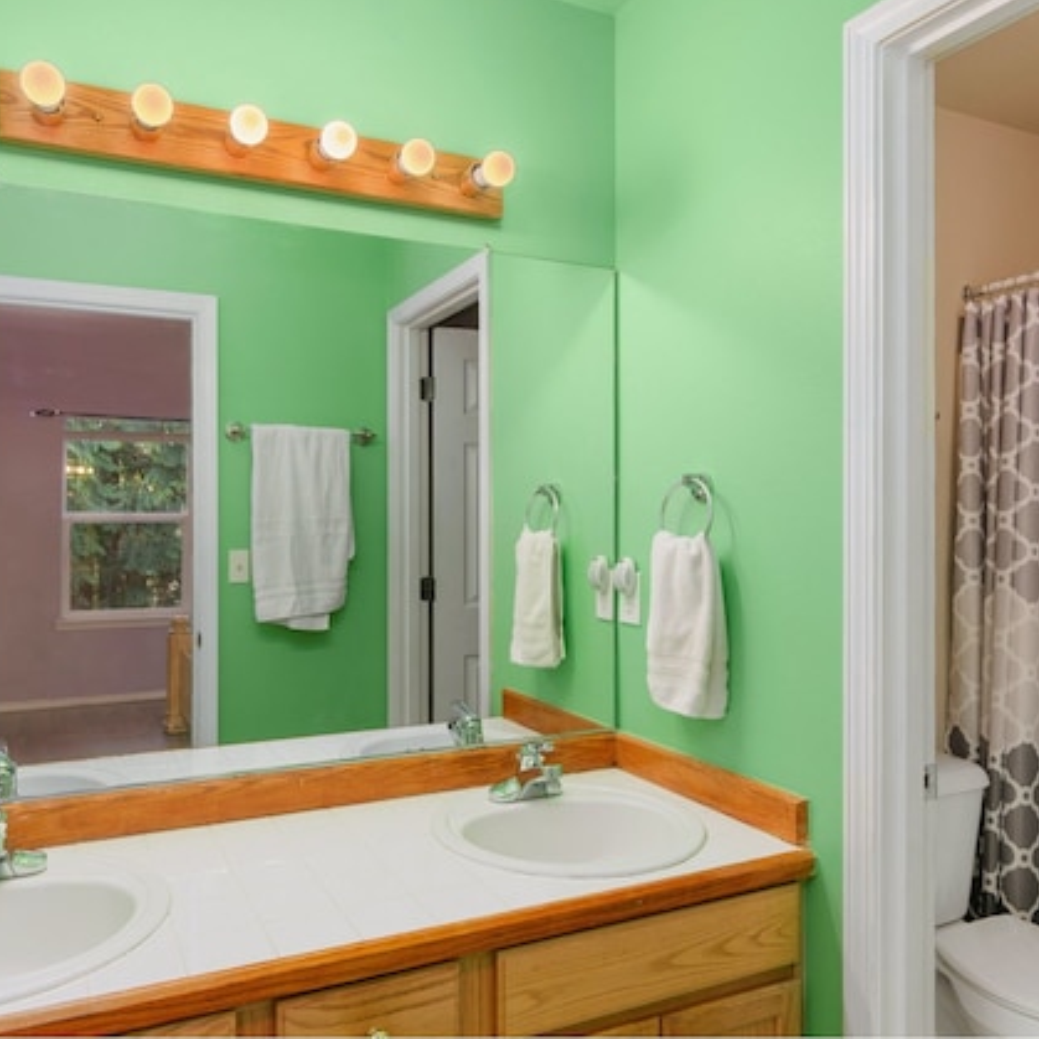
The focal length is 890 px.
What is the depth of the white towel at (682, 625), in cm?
166.2
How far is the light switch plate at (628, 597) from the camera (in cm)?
194.5
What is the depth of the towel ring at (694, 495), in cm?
174.6
